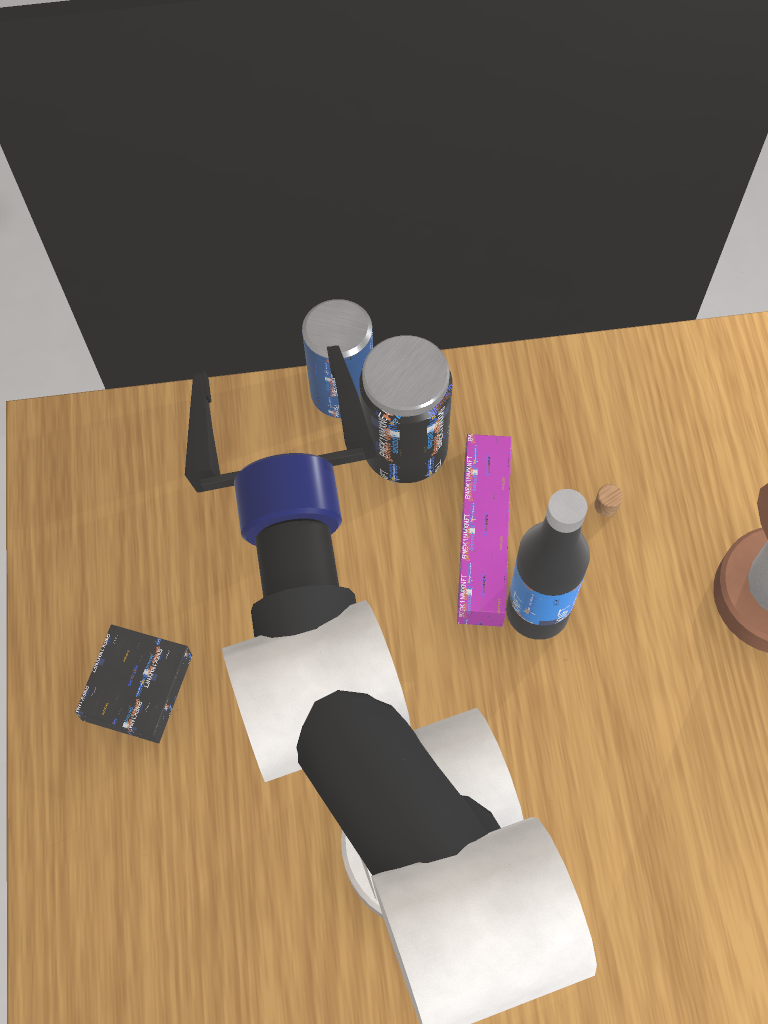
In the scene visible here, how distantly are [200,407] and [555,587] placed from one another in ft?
1.082

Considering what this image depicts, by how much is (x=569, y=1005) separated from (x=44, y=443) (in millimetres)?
725

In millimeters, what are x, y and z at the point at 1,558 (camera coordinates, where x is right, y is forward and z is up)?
(-637, 2054, -78)

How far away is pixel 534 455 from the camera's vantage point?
4.042ft

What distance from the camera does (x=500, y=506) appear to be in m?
1.167

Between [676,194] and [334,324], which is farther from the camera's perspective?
[676,194]

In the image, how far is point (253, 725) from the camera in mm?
872

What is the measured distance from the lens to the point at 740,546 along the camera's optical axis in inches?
45.28

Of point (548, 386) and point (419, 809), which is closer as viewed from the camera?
point (419, 809)

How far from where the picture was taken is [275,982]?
3.375 ft

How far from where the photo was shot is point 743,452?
1230 millimetres

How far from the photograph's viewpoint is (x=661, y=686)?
1.131 meters

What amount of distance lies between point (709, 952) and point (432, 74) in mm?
976

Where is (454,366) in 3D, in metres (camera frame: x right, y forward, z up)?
(0.073, 1.276, 0.151)

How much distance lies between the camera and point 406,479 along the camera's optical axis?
120.7cm

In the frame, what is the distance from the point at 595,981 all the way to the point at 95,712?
488 mm

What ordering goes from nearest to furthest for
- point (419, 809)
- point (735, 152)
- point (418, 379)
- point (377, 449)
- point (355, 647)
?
point (419, 809) → point (355, 647) → point (418, 379) → point (377, 449) → point (735, 152)
